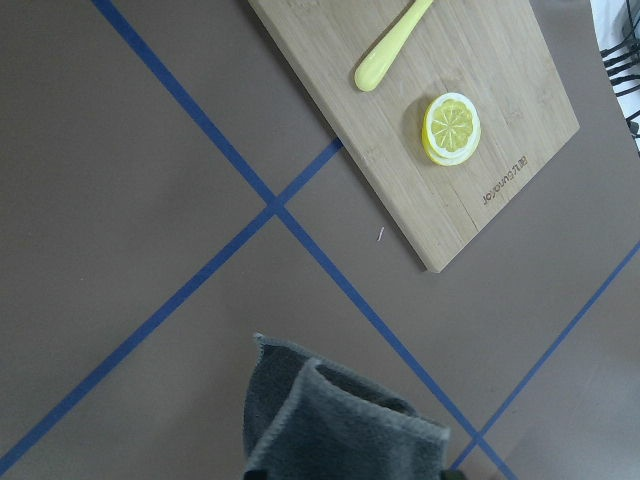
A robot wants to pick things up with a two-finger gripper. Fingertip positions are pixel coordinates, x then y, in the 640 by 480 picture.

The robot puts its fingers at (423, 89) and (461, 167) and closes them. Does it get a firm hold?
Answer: Yes

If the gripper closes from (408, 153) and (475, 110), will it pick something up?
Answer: Yes

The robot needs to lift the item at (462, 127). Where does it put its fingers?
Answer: [[441, 176], [443, 82]]

